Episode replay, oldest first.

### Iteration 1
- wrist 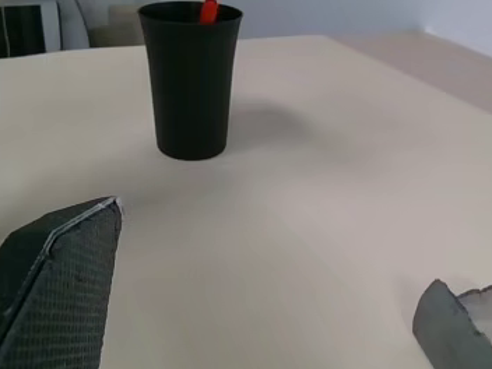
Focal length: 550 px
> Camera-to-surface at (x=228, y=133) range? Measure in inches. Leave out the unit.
20

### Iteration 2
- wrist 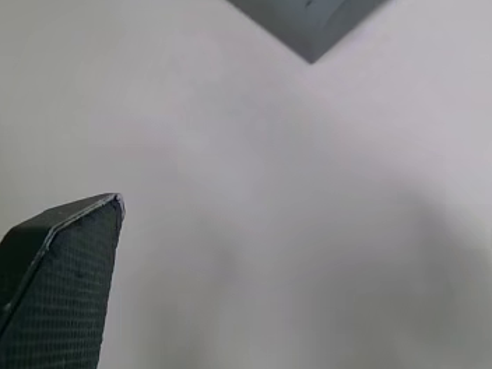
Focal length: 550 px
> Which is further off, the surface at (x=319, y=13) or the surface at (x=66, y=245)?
surface at (x=319, y=13)
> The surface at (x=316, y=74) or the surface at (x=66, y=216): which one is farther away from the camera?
surface at (x=316, y=74)
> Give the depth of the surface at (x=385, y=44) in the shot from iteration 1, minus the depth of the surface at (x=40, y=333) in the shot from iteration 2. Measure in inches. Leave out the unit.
31
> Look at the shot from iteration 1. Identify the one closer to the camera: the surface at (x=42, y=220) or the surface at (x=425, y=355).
surface at (x=42, y=220)
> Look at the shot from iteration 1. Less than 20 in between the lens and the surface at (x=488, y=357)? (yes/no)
Yes
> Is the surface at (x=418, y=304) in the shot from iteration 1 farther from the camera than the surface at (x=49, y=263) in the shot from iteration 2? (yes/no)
Yes
